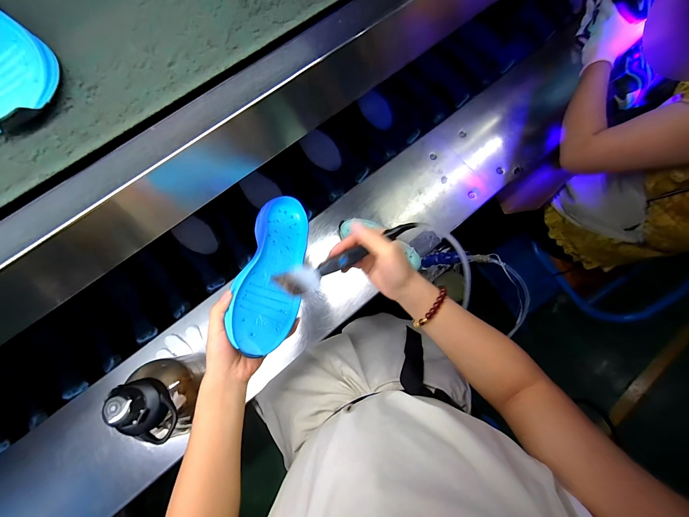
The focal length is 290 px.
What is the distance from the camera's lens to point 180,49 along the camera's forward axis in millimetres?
315

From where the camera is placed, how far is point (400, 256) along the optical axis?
12.97 inches

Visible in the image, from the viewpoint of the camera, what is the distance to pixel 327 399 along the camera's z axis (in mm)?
421

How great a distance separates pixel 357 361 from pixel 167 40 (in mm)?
479

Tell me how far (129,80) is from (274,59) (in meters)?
0.15

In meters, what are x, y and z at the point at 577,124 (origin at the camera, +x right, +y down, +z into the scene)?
(0.540, -0.311, 0.676)

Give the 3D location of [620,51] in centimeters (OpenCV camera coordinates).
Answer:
(59.4, -44.5, 62.5)

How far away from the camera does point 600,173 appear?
28.69 inches

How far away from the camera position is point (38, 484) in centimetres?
57.3

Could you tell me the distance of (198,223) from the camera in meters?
0.69

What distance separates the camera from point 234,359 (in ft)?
1.17

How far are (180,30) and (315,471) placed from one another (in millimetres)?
465

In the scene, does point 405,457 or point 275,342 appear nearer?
point 405,457

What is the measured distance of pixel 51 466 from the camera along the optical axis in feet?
1.90

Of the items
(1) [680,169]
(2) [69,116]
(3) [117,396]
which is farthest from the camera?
(1) [680,169]

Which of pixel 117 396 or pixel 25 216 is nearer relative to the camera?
pixel 25 216

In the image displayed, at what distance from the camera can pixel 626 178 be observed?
26.84 inches

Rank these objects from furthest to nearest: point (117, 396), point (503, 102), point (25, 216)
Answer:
point (503, 102)
point (117, 396)
point (25, 216)

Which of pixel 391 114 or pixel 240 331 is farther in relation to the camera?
pixel 391 114

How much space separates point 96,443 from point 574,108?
1.25 meters

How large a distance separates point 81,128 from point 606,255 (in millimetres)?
1155

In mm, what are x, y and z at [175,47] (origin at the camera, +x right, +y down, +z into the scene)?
(-183, -229, 315)

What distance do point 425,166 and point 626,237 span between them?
55.2cm
